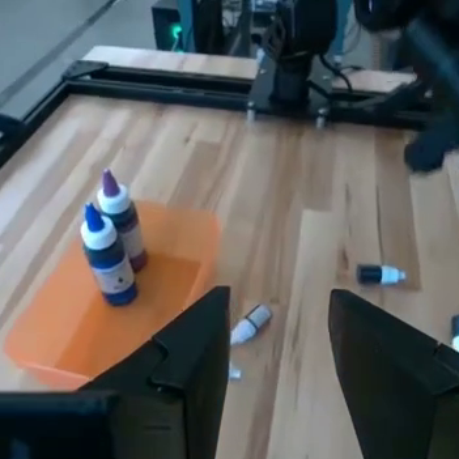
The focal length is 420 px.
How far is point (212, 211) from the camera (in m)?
0.523
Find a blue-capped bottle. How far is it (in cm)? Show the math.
Pixel: (110, 266)
Edge pixels: (89, 261), (123, 247)
Size in pixels = sqrt((123 - 89)^2 + (261 - 247)^2) = 37 px
Real size: about 3.1 cm
Distance = focal length * real size / size in pixels = 420 * 3.1 / 37 = 35.2 cm
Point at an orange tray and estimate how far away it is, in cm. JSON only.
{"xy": [72, 336], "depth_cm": 39.9}
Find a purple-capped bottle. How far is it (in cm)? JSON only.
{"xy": [113, 194], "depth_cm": 38.8}
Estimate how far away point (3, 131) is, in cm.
59.2
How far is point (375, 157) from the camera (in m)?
0.607
